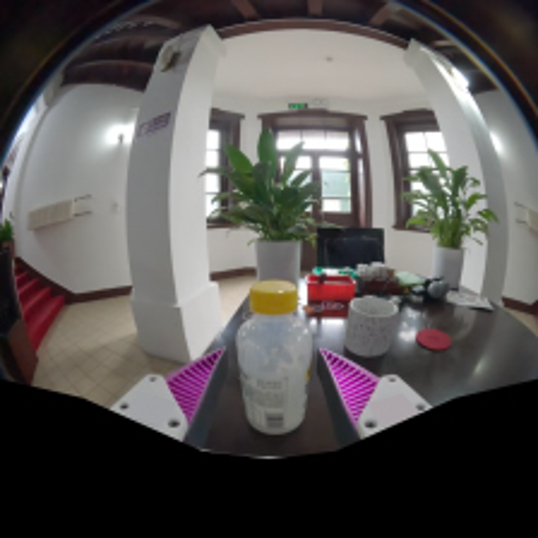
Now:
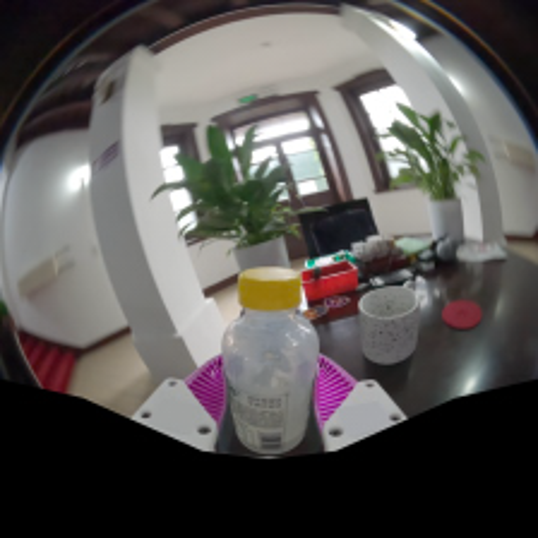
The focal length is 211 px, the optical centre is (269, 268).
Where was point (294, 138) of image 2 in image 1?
[332, 155]
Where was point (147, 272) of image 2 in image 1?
[166, 241]
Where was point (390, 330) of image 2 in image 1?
[368, 325]
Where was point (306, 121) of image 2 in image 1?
[347, 142]
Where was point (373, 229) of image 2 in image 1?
[380, 257]
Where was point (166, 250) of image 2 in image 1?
[188, 227]
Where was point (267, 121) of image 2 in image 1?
[311, 132]
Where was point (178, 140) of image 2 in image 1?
[224, 127]
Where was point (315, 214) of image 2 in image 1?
[333, 231]
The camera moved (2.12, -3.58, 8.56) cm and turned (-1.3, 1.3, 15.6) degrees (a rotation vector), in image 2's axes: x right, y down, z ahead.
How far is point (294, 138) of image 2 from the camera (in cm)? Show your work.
Match in image 1: (332, 155)
Lens distortion: too large to triangulate
Estimated depth ≈ 316.4 cm
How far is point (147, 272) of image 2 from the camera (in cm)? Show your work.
Match in image 1: (166, 241)
Lens distortion: too large to triangulate
Estimated depth ≈ 104.9 cm
